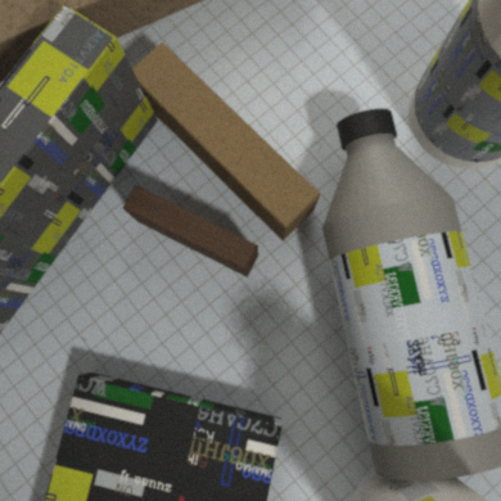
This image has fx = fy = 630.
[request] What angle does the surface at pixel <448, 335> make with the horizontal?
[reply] 12 degrees
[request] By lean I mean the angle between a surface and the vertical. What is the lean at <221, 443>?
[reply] 90 degrees
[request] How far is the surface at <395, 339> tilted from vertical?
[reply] 61 degrees
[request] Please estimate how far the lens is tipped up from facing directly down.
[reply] 7 degrees
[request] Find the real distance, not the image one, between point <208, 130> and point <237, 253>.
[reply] 6.6 cm
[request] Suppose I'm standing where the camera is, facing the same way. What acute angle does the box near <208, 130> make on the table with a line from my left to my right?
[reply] 45 degrees
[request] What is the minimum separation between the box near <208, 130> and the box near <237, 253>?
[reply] 1.5 cm
